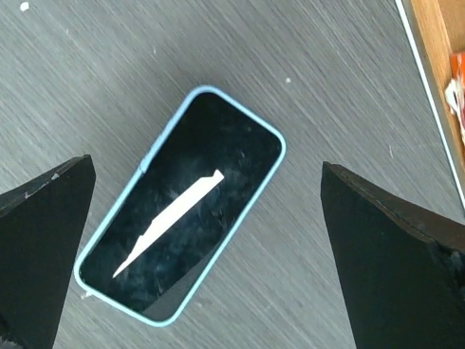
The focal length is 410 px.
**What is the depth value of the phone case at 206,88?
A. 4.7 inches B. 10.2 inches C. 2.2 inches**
B

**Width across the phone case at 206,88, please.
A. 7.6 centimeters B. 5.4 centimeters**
A

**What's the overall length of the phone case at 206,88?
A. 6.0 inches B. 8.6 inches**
A

